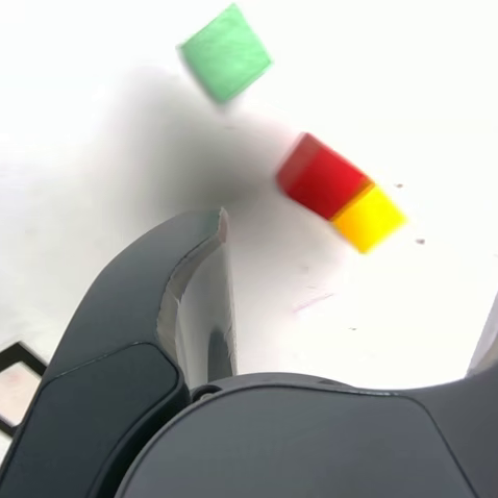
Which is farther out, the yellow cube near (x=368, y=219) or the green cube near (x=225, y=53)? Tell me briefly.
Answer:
The yellow cube, it's more distant.
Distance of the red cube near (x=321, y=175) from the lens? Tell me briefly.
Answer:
About 262 mm.
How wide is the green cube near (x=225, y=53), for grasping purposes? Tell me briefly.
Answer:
The green cube near (x=225, y=53): about 41 mm.
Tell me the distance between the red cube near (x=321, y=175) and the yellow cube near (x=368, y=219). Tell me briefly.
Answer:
Around 49 mm, point to point.
